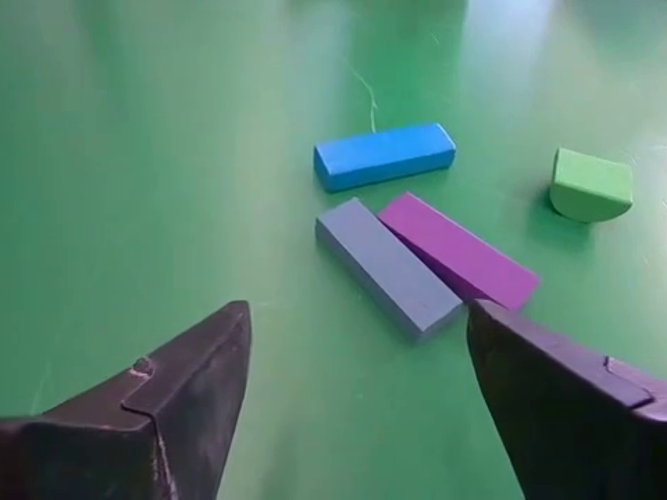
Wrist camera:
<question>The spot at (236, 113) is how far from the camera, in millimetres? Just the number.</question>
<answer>281</answer>
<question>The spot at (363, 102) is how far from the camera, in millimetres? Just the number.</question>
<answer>296</answer>
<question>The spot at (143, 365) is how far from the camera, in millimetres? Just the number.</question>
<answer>71</answer>
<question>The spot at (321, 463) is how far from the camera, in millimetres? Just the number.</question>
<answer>162</answer>
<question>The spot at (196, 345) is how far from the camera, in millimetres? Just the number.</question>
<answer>79</answer>
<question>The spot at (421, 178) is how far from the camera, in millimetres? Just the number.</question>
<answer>254</answer>
